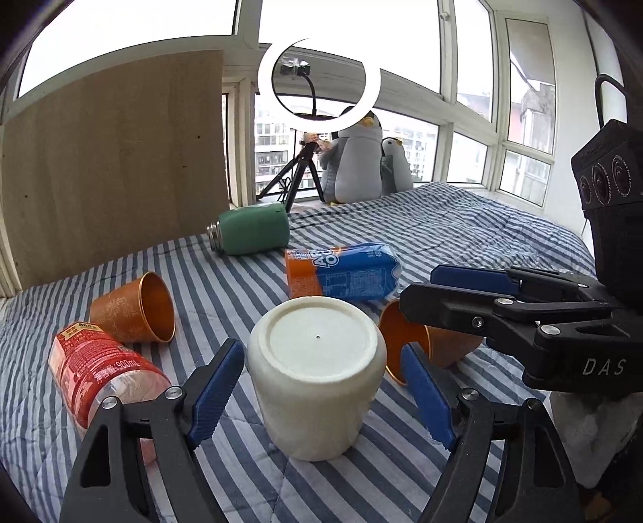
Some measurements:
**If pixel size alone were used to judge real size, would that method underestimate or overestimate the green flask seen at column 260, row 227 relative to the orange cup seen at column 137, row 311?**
underestimate

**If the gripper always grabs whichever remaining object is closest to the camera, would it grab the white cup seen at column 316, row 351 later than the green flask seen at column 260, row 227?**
no

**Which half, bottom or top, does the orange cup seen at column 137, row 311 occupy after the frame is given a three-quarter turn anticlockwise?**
top

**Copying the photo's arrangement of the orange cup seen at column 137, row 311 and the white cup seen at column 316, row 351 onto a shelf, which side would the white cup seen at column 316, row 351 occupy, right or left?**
right

